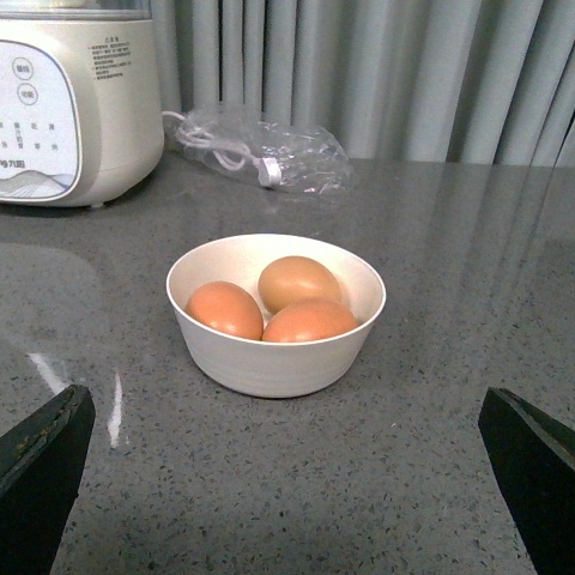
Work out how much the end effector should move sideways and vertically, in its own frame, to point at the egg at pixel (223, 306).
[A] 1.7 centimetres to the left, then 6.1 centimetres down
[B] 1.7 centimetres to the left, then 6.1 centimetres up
[A]
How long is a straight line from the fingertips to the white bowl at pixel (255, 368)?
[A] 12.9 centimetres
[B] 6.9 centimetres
[A]
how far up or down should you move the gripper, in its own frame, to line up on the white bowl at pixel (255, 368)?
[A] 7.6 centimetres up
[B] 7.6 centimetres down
[B]
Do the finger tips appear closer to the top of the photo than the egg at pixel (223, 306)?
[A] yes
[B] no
[B]
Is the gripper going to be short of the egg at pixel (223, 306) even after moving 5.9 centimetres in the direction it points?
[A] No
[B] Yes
[B]
